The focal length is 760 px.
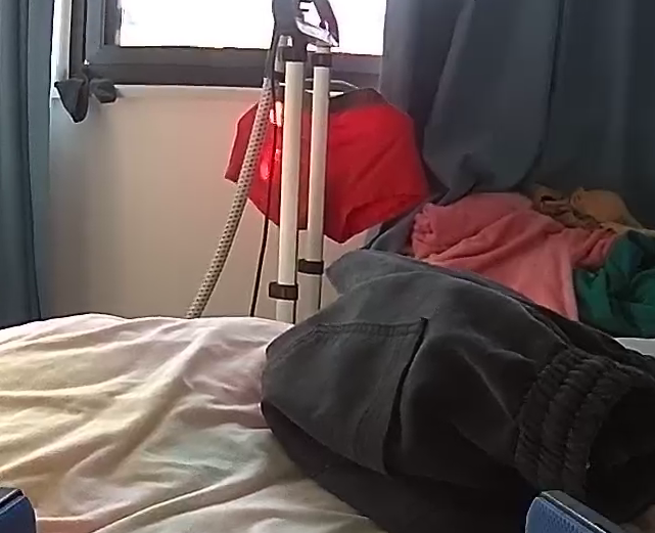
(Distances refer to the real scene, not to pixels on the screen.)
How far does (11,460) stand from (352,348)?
0.254 metres

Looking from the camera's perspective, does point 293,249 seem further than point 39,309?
No

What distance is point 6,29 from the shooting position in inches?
67.15

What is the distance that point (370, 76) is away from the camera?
6.056 feet

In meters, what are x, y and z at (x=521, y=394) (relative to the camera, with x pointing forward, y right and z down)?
(0.427, 0.112, 0.072)

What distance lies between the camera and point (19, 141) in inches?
69.97

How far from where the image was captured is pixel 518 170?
1.774 m

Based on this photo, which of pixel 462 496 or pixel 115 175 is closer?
pixel 462 496

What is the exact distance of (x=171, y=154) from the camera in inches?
74.01

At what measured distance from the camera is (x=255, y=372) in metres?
0.655

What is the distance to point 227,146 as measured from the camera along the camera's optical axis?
6.150ft

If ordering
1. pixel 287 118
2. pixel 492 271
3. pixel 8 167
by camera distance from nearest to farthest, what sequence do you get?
pixel 287 118
pixel 492 271
pixel 8 167

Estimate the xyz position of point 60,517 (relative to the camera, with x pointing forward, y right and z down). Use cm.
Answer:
(44.3, -16.8, 15.7)

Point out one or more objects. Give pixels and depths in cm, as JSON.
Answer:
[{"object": "bed", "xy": [113, 472], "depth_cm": 49.6}]

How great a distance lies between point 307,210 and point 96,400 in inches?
38.96

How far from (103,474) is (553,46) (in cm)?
157.9

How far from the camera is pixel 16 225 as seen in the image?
181.5 centimetres

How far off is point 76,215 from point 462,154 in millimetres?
980
